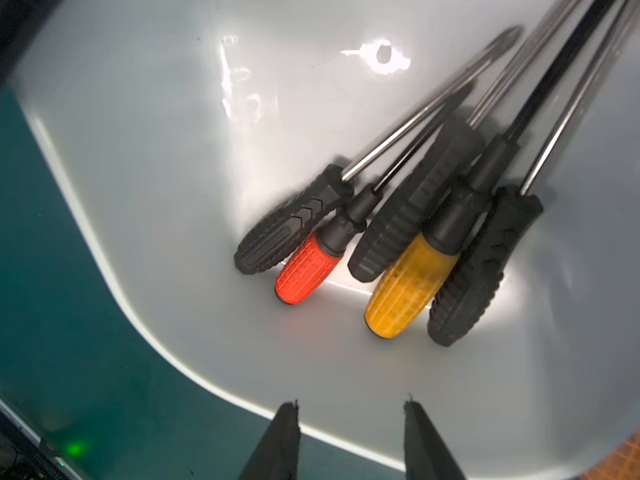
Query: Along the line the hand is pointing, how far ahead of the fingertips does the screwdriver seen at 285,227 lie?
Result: 0.074 m
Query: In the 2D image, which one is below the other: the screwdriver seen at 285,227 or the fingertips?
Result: the fingertips
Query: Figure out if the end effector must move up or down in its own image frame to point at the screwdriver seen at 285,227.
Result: up
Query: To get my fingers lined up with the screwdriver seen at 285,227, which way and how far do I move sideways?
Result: 0.030 m to the left
